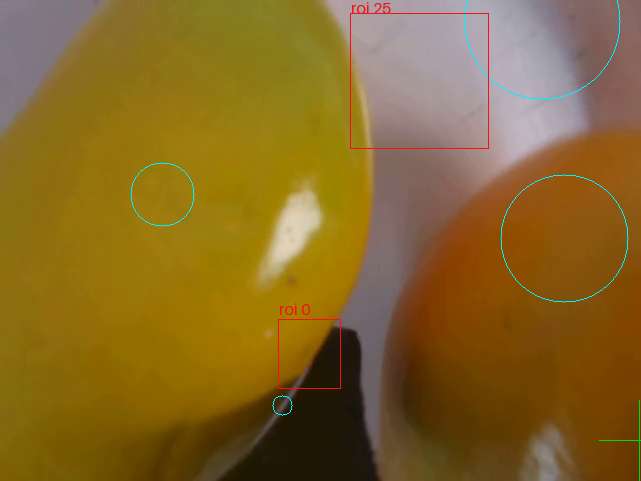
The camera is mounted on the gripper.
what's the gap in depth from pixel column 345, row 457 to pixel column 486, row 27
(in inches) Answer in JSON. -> {"answer_in": 2.4}
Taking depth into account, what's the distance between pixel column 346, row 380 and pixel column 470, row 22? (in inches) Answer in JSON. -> {"answer_in": 3.3}
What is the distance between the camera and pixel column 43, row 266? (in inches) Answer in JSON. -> {"answer_in": 3.1}
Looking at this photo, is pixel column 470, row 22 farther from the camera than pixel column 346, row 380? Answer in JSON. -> {"answer": true}
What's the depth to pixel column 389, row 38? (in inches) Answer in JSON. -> {"answer_in": 5.1}
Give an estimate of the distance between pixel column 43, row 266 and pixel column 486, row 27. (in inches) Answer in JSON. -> {"answer_in": 4.0}
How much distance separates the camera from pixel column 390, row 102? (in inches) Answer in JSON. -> {"answer_in": 5.3}
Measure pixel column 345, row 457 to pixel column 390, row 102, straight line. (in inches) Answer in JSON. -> {"answer_in": 3.4}
